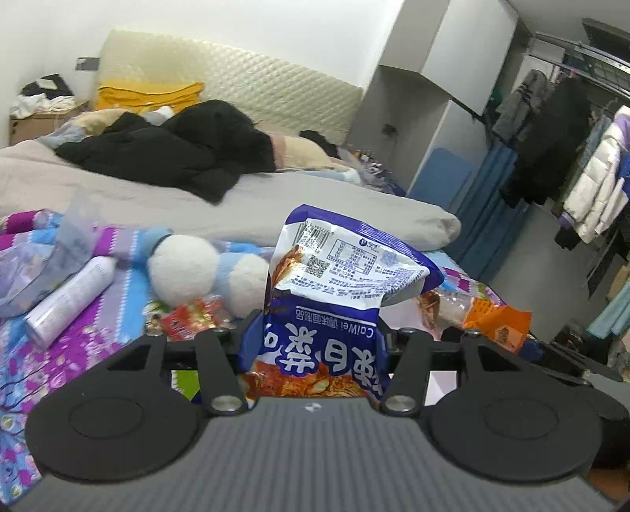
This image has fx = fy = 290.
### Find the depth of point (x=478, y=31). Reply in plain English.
The distance from the camera to point (x=478, y=31) is 1.41 m.

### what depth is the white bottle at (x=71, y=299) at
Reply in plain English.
Relative to the camera, the white bottle at (x=71, y=299) sits at a depth of 0.34 m.

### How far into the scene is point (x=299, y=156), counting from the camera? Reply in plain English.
The distance between the camera and point (x=299, y=156) comes out to 1.26 m.

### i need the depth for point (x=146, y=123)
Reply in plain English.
From the lens, point (x=146, y=123) is about 0.80 m away.

